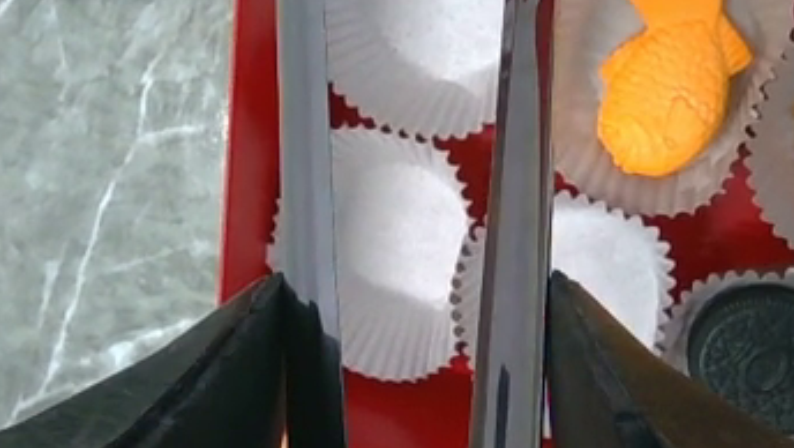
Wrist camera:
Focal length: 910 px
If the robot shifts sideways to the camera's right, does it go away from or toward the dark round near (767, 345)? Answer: Toward
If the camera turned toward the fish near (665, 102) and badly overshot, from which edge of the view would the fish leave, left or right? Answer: Left
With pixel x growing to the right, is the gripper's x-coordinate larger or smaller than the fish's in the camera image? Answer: Smaller
